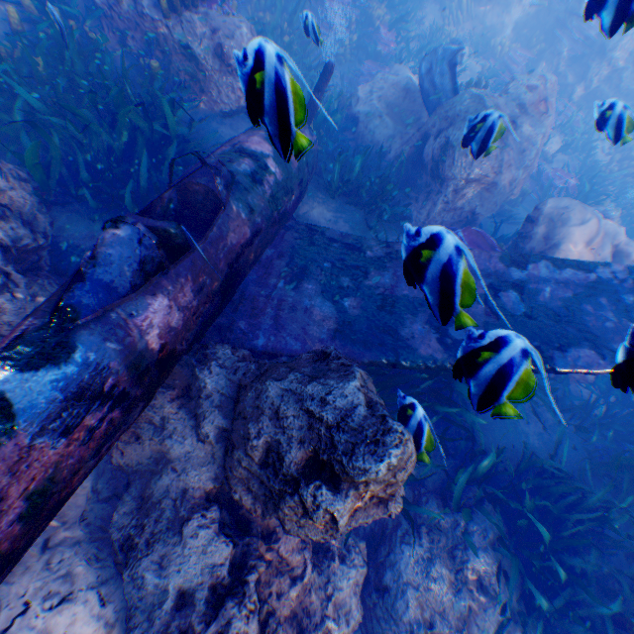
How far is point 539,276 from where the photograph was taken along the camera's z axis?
187 inches

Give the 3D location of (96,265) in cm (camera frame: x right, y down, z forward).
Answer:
(-164, -38, 236)

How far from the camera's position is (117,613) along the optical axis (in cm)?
267

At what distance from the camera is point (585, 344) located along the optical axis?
161 inches

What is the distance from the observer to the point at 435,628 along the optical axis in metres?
3.90

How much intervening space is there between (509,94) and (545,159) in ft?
14.9

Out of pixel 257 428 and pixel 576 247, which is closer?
pixel 257 428

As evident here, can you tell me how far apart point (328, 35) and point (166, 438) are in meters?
12.3

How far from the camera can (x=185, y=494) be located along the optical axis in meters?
2.81

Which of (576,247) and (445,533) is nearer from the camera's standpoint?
(445,533)

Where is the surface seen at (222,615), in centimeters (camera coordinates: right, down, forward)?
(-72, 227, 241)

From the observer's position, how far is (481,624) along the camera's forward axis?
409 cm

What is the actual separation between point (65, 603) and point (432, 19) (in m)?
17.4

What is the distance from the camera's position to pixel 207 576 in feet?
8.34

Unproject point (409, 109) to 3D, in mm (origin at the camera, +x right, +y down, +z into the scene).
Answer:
(2525, -5657, 8641)

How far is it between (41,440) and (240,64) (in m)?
2.44

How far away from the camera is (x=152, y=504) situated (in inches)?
113

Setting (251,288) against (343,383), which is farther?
(251,288)

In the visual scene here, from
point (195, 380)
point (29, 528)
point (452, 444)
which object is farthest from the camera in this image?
point (452, 444)

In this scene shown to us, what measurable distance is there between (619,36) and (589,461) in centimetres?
1412

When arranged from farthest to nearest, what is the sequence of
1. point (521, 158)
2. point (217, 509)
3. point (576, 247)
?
point (521, 158)
point (576, 247)
point (217, 509)

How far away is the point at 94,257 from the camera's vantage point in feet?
7.84

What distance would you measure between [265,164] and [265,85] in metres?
3.07
